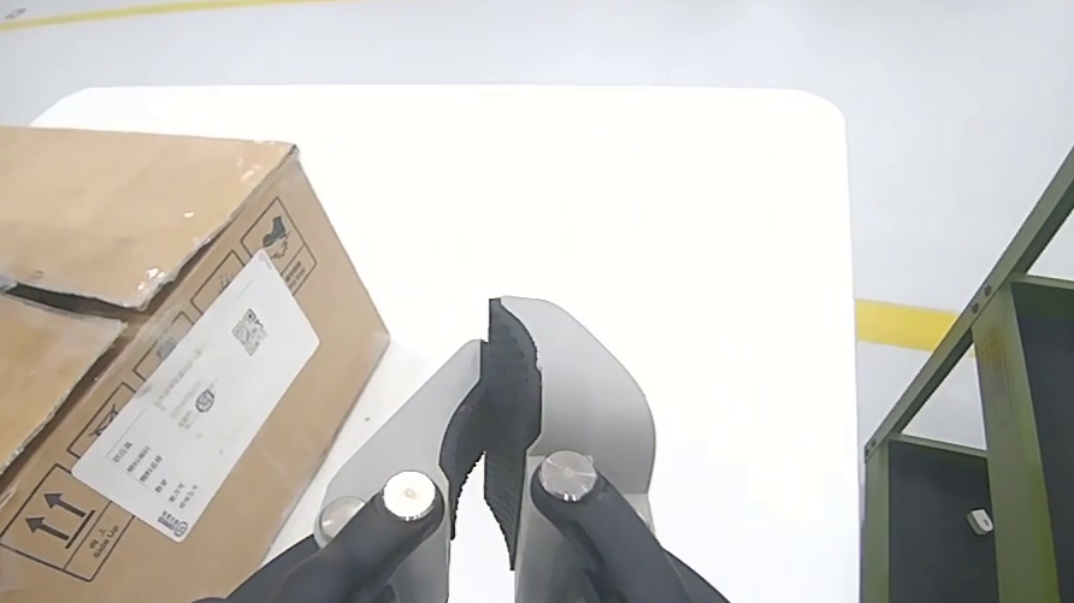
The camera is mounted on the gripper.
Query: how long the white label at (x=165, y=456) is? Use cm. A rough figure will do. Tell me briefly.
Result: Roughly 13 centimetres at its longest.
